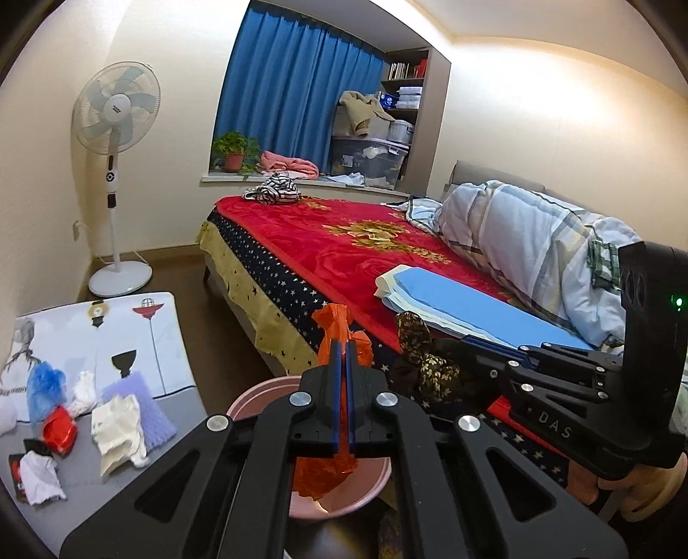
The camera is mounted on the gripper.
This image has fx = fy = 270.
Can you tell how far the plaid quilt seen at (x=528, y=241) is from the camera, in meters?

about 0.516m

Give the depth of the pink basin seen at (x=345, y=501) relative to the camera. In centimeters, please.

about 27.1cm

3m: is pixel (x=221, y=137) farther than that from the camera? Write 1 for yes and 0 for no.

0

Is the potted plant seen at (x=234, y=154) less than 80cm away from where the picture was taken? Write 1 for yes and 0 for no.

0

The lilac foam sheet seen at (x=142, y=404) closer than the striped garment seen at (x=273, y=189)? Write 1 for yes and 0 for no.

1

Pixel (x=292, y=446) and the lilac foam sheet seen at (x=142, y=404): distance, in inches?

about 14.9in

